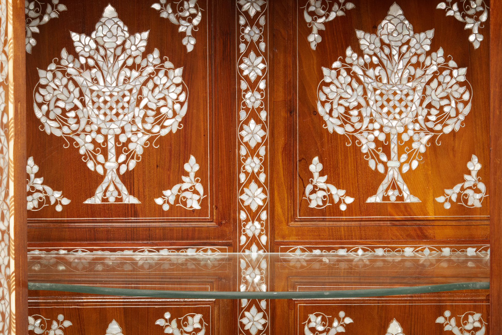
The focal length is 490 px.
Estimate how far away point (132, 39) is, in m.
0.91
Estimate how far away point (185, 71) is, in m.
0.91
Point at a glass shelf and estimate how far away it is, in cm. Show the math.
Location: (260, 273)
Edge pixels: (28, 273), (488, 273)
Apparent span = 488 - 28 = 460 px
Real span ≈ 73.0 cm
Distance from the camera = focal length × real span / apparent span = 490 × 73.0 / 460 = 77.8 cm
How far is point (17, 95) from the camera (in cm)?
63.9
